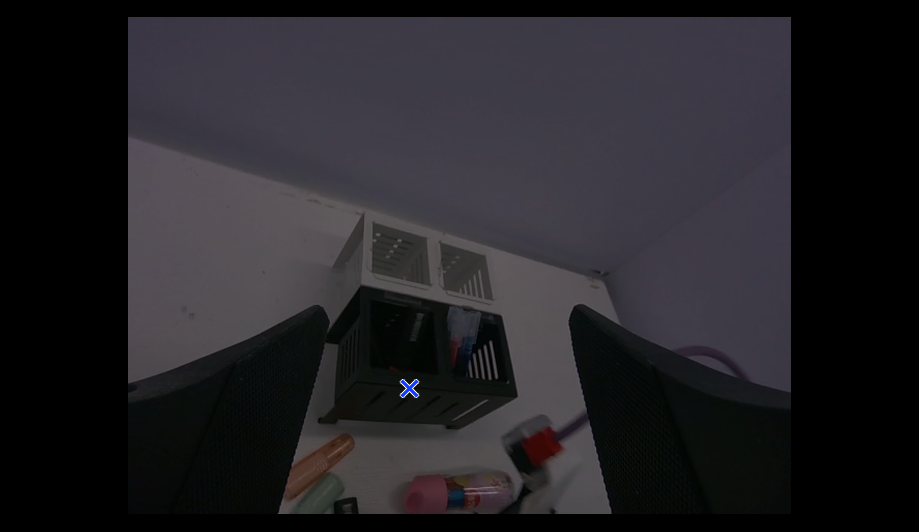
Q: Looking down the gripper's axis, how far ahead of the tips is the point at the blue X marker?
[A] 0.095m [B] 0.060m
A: A
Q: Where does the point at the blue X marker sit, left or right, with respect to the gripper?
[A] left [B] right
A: A
